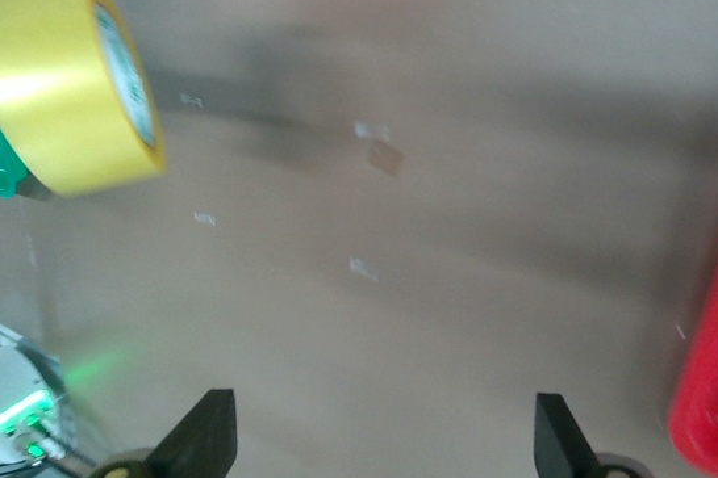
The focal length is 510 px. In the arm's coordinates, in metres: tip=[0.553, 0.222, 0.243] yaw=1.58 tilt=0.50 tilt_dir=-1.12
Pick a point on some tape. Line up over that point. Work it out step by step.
Tape: pixel (80, 121)
Spot straight below the gripper: (555, 201)
Offset right in the image ≈ -0.212 m
Offset up in the image ≈ 0.074 m
Image right, in the arm's axes = (cos(yaw), sin(yaw)) = (cos(1.58), sin(1.58)) = (-0.009, 1.000)
Image up, in the arm's axes = (-sin(yaw), cos(yaw)) = (-1.000, -0.009)
Move = offset right × image right + offset up × image up = -0.212 × (-0.009, 1.000) + 0.074 × (-1.000, -0.009) = (-0.072, -0.213) m
New position = tip + move = (0.553, 0.222) + (-0.072, -0.213) = (0.481, 0.009) m
Length of the move = √((-0.072)² + (-0.213)²) = 0.225 m
Lined up before moving (within 0.02 m)? 0.225 ≥ 0.02, so no
